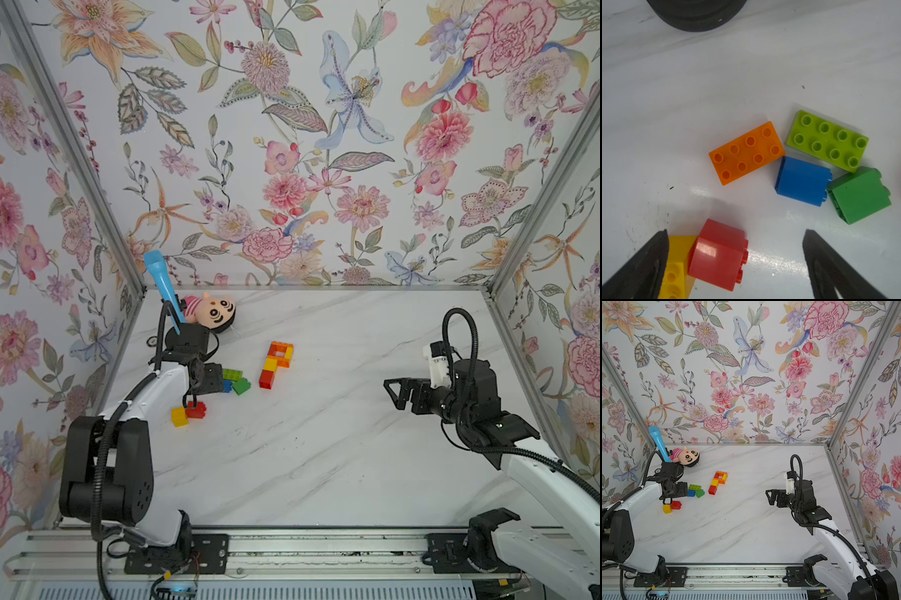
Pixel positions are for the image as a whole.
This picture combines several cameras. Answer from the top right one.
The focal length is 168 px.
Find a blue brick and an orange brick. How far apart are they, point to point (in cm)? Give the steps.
Blue brick: pixel (802, 181), depth ≈ 14.0 cm
Orange brick: pixel (746, 152), depth ≈ 14.9 cm
Gap in the image plane ≈ 5.1 cm
Depth gap = 14.9 − 14.0 = 0.9 cm
Total distance = √(gap in the image plane² + depth gap²) = √(5.1² + 0.9²) = 5.2 cm
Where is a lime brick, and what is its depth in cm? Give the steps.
Pixel: (826, 141)
Edge pixels: (792, 126), (862, 156)
Size in the image = √((862 − 792)² + (156 − 126)²) = 76 px
True size ≈ 6.4 cm
Depth = focal length × true size / size in the image = 168 × 6.4 / 76 = 14.1 cm
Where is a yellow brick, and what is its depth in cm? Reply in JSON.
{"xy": [677, 264], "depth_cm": 12.9}
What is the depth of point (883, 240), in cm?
15.2
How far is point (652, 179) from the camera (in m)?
0.167
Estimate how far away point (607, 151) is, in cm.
17.0
